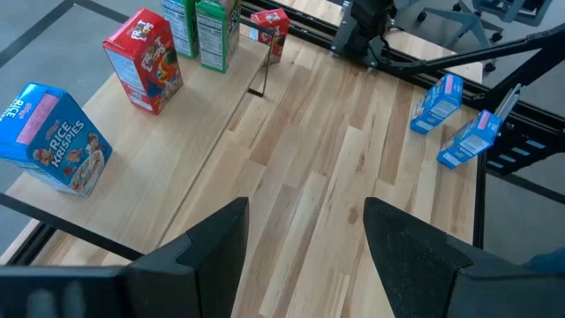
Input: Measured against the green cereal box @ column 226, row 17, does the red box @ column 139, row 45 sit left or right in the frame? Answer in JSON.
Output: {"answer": "left"}
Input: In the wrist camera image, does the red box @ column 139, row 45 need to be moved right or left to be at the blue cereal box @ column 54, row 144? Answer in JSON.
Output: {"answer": "left"}
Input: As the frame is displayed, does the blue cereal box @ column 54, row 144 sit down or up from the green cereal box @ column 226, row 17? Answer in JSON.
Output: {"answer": "down"}
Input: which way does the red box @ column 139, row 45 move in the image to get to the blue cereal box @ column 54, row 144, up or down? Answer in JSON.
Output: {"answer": "down"}
